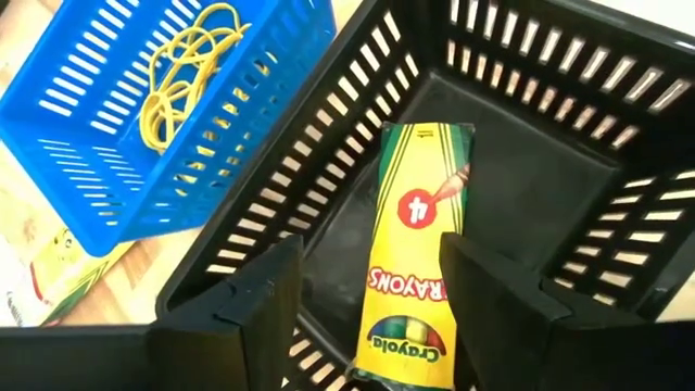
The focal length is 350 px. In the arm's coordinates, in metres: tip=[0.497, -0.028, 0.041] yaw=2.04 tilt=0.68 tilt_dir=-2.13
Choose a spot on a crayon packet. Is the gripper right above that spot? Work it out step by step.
Crayon packet: at (413, 255)
Where the gripper would land: (399, 254)
Error right in the picture: about 0.004 m
Error up in the picture: about 0.000 m
Picture right, in the arm's axes = (cos(yaw), sin(yaw)) = (cos(2.04), sin(2.04)) = (-0.452, 0.892)
Picture up, in the arm's axes = (-sin(yaw), cos(yaw)) = (-0.892, -0.452)
Move = error right * picture right + error up * picture up = 0.004 * (-0.452, 0.892) + 0.000 * (-0.892, -0.452) = (-0.002, 0.004) m
Goal = tip + move = (0.497, -0.028) + (-0.002, 0.004) = (0.495, -0.024) m
Length of the move = sqrt((-0.002)^2 + 0.004^2) = 0.004 m
Lined up (within 0.02 m)? 0.004 < 0.02, so yes
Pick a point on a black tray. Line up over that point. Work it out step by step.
Black tray: at (565, 163)
Where the gripper would land: (399, 254)
Error right in the picture: about 0.060 m
Error up in the picture: about 0.035 m
Picture right, in the arm's axes = (cos(yaw), sin(yaw)) = (cos(2.04), sin(2.04)) = (-0.452, 0.892)
Picture up, in the arm's axes = (-sin(yaw), cos(yaw)) = (-0.892, -0.452)
Move = error right * picture right + error up * picture up = 0.060 * (-0.452, 0.892) + 0.035 * (-0.892, -0.452) = (-0.058, 0.038) m
Goal = tip + move = (0.497, -0.028) + (-0.058, 0.038) = (0.439, 0.010) m
Length of the move = sqrt((-0.058)^2 + 0.038^2) = 0.069 m
Lined up to begin with (within 0.02 m)? 0.069 >= 0.02, so no
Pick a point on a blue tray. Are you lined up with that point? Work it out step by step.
Blue tray: at (75, 80)
Where the gripper would land: (399, 254)
Error right in the picture: about -0.164 m
Error up in the picture: about 0.091 m
Picture right, in the arm's axes = (cos(yaw), sin(yaw)) = (cos(2.04), sin(2.04)) = (-0.452, 0.892)
Picture up, in the arm's axes = (-sin(yaw), cos(yaw)) = (-0.892, -0.452)
Move = error right * picture right + error up * picture up = -0.164 * (-0.452, 0.892) + 0.091 * (-0.892, -0.452) = (-0.007, -0.187) m
Goal = tip + move = (0.497, -0.028) + (-0.007, -0.187) = (0.490, -0.215) m
Length of the move = sqrt((-0.007)^2 + (-0.187)^2) = 0.187 m
Lined up (within 0.02 m)? 0.187 >= 0.02, so no
